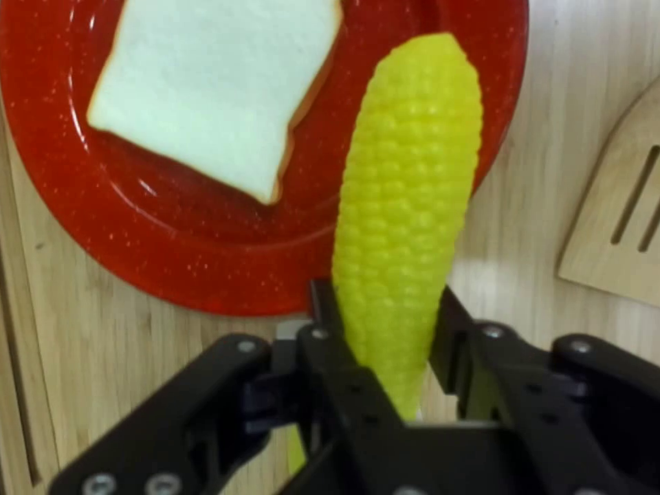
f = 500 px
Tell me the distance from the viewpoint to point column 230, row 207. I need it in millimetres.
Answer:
263 mm
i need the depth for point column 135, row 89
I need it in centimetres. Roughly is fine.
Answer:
25 cm
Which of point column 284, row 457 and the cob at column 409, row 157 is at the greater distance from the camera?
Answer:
Point column 284, row 457
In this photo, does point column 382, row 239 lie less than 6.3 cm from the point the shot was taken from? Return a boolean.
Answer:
False
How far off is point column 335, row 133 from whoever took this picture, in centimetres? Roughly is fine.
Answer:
25 cm
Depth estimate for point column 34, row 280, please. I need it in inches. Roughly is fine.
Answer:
11 in
